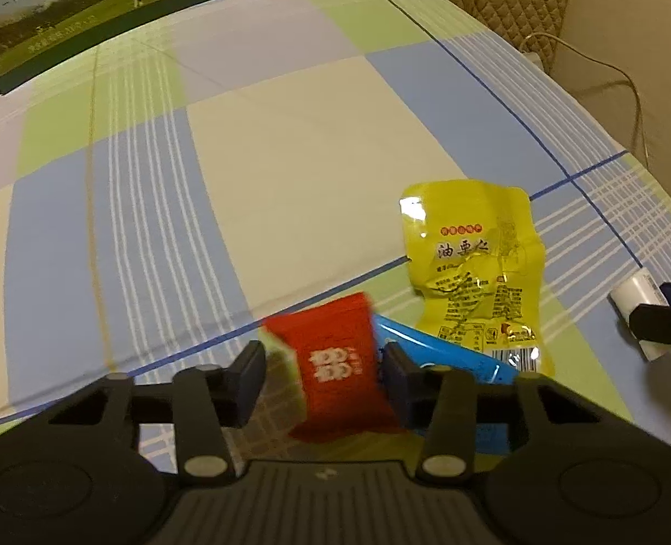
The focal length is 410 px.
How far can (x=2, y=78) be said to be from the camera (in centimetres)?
26.3

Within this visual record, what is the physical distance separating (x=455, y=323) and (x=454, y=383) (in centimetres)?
8.8

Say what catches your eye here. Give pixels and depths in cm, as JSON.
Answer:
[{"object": "blue tube", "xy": [448, 351], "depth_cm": 17.0}, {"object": "checked tablecloth", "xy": [282, 150], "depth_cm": 24.0}, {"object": "yellow snack pouch", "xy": [474, 265], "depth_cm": 17.8}, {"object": "red candy packet", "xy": [337, 369], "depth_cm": 14.7}]

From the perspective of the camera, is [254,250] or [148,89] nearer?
[254,250]

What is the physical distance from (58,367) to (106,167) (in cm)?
13.4

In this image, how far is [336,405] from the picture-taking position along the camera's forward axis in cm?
14.1

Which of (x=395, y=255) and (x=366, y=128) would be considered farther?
(x=366, y=128)

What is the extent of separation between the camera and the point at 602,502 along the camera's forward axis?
4.4cm

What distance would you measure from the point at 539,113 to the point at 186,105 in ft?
0.873

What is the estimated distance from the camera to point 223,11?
1.082ft

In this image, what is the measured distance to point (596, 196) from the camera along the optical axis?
233 millimetres

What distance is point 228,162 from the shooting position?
235 mm

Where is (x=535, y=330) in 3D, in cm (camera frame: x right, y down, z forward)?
(9.8, 3.0, 18.2)

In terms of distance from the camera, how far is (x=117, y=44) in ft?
1.007

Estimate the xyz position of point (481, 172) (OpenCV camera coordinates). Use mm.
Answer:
(91, -61, 237)

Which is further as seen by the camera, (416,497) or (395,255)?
(395,255)

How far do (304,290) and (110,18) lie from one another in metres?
0.342

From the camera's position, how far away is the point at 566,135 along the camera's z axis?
0.260 metres
